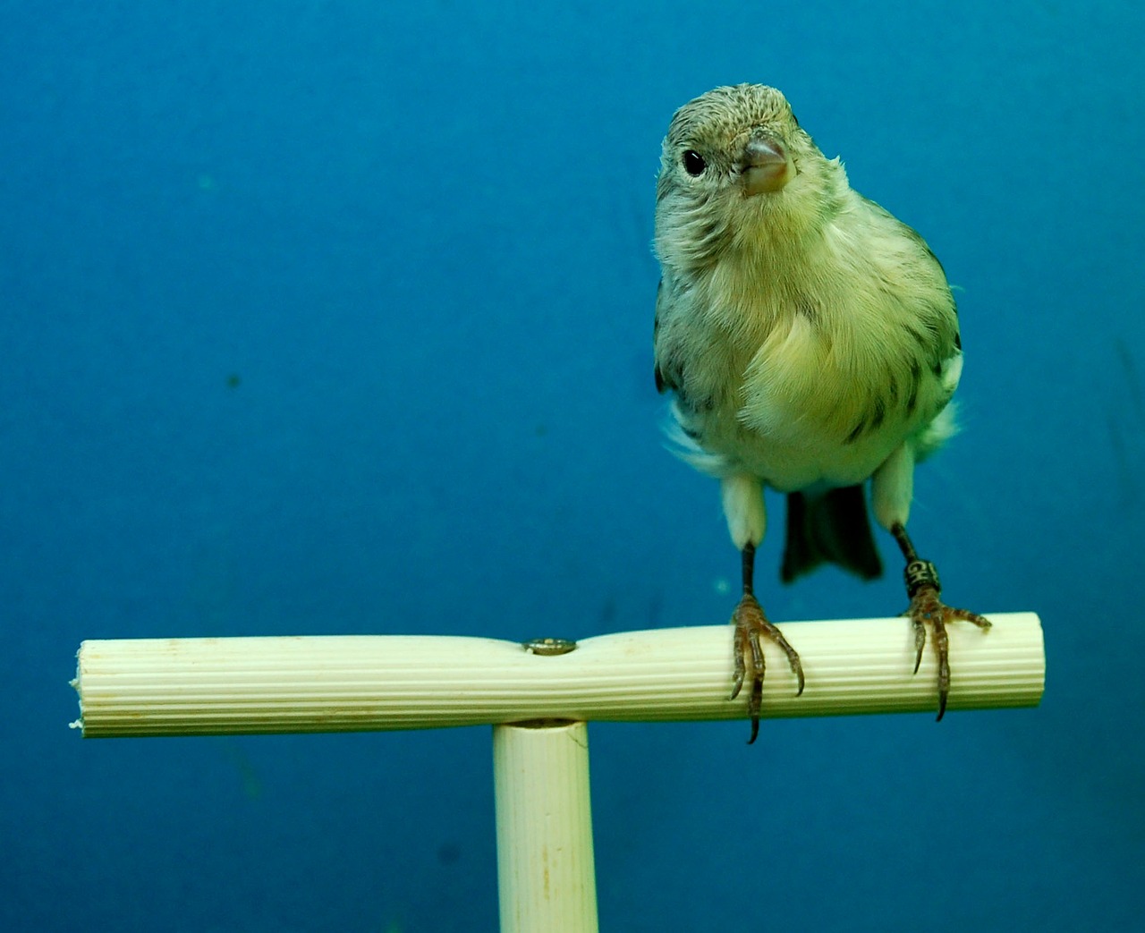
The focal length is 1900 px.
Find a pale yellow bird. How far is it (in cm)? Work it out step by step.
Pixel: (801, 355)
Edges: (737, 89), (939, 716)
Span in the image = √((939 − 737)² + (716 − 89)²) = 659 px
Real span ≈ 9.6 cm
Distance from the camera = focal length × real span / span in the image = 1900 × 9.6 / 659 = 27.7 cm
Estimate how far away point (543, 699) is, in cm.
24.2
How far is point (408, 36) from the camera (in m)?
0.342
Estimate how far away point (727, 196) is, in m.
0.267
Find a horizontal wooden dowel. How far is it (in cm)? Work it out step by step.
Pixel: (532, 682)
Edges: (79, 688), (1041, 667)
Span in the image = √((1041 − 79)² + (688 − 667)²) = 962 px
Real span ≈ 12.3 cm
Distance from the camera = focal length × real span / span in the image = 1900 × 12.3 / 962 = 24.3 cm
